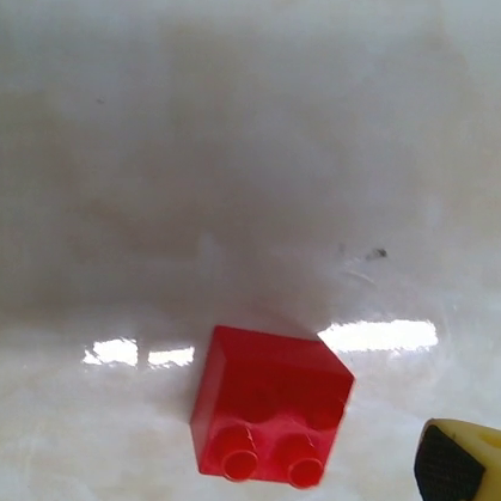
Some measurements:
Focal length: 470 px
The side-to-side move that centers the gripper on the single red brick near column 273, row 410 is 19 mm right.
The forward offset of the single red brick near column 273, row 410 from the gripper's fingertips along the gripper's pointing direction is 14 mm.
